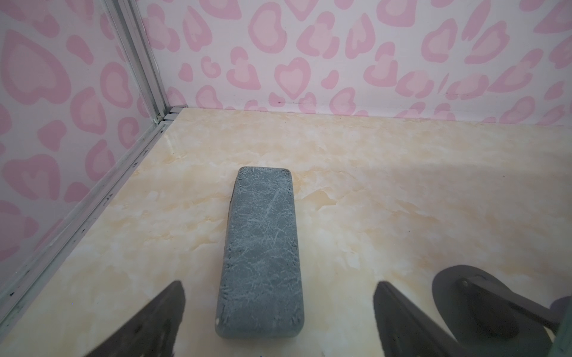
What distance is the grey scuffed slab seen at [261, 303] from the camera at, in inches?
5.9

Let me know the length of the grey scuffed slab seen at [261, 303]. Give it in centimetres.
15.7

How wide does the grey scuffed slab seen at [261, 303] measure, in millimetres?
65

